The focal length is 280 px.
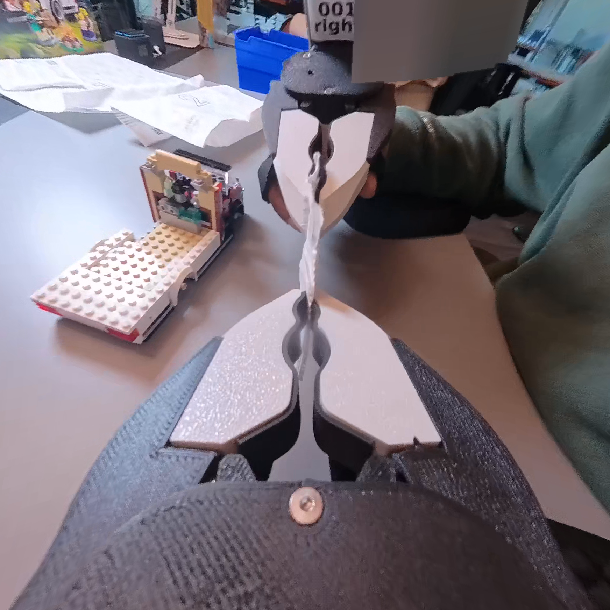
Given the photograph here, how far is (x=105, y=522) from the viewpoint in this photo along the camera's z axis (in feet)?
0.165

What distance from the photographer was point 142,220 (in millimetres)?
270

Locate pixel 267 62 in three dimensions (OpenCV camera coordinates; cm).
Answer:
(-7.9, -51.0, 60.9)

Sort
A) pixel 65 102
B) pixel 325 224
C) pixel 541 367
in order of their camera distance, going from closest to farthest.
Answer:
pixel 325 224 < pixel 541 367 < pixel 65 102

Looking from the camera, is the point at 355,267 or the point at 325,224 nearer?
the point at 325,224

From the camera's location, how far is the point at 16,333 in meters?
0.179

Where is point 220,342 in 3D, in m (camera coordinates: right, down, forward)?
(-0.028, 0.013, 0.093)

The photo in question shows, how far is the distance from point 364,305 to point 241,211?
0.160m

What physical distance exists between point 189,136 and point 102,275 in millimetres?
238

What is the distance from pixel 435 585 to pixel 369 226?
310 mm

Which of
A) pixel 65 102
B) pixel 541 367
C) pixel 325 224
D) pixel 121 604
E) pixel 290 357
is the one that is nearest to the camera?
pixel 121 604

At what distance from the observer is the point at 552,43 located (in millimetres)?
4578

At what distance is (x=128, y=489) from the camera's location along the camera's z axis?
0.055 m

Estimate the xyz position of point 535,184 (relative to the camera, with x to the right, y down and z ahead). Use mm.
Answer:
(253, -132, 310)

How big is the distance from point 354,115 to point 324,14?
0.067 m

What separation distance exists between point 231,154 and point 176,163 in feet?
0.674

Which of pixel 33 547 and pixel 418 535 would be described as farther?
pixel 33 547

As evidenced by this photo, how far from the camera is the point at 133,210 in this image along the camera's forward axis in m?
0.278

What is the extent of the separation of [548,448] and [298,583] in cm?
23.4

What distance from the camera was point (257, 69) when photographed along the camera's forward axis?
0.624 m

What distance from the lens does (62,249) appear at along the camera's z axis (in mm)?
230

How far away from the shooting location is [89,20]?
49.1cm
